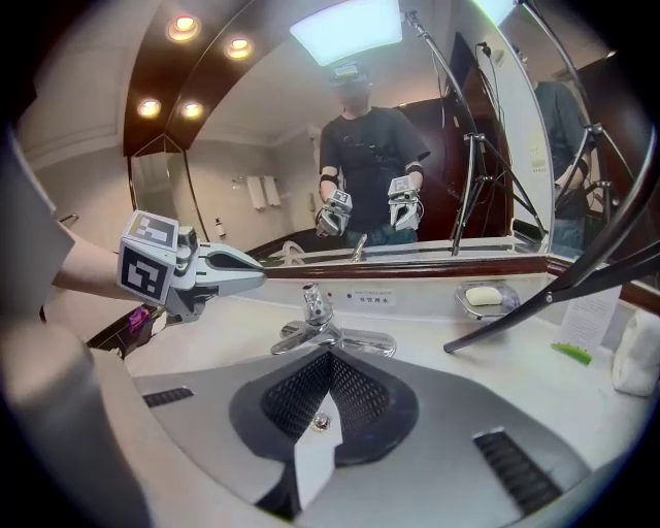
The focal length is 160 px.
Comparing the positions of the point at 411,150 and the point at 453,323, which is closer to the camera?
the point at 453,323

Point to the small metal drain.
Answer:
(322, 421)

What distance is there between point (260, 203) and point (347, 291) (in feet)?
5.27

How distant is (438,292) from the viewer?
257 mm

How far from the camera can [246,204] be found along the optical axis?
145.4cm

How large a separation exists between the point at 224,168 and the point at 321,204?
113.0 centimetres

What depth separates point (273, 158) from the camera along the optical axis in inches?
67.31

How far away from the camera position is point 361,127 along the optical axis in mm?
629

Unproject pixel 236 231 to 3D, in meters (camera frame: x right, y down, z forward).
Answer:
(-0.931, -0.333, 1.381)

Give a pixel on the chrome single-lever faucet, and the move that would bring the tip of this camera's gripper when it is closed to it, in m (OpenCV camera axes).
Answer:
(318, 328), offset (-0.016, 0.056, 0.152)

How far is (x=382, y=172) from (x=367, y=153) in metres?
0.12

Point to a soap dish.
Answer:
(485,298)

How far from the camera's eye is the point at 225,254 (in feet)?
0.74

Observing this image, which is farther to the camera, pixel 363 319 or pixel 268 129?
pixel 268 129

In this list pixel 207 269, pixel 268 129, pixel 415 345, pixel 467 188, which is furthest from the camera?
pixel 268 129

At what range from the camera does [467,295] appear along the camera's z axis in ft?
0.66

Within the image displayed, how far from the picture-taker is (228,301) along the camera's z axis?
63.3cm

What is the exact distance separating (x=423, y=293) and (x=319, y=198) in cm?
176.2

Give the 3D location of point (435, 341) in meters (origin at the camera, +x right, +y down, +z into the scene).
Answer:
(0.188, 0.138, 0.234)

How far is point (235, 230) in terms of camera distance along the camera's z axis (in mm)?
1371
